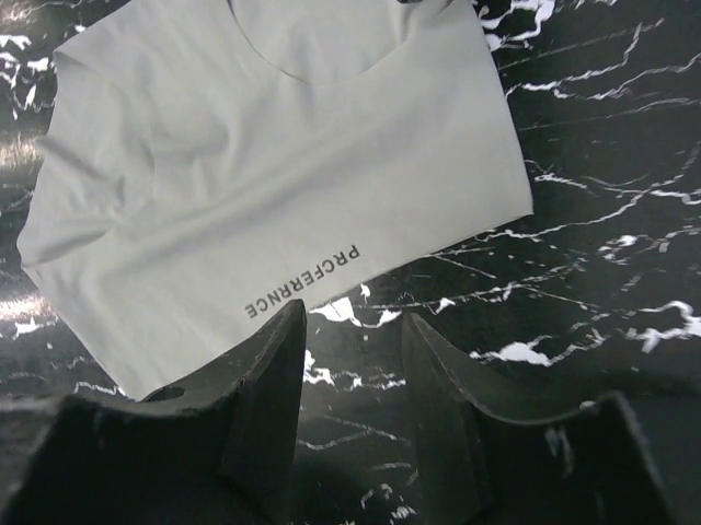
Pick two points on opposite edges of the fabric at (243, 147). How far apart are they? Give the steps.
Physical size ≈ 31.9 cm
Edges: (21, 254), (482, 34)
Apparent size = √((482 - 21)² + (254 - 34)²) = 511 px
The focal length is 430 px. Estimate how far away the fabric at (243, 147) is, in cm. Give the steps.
Distance from the camera = focal length × physical size / apparent size = 430 × 31.9 / 511 = 26.8 cm
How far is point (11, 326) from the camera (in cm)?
28.9
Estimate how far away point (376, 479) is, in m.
0.27
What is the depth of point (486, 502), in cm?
6.5
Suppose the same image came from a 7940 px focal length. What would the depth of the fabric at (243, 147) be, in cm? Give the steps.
Distance from the camera = focal length × physical size / apparent size = 7940 × 31.9 / 511 = 495.7 cm
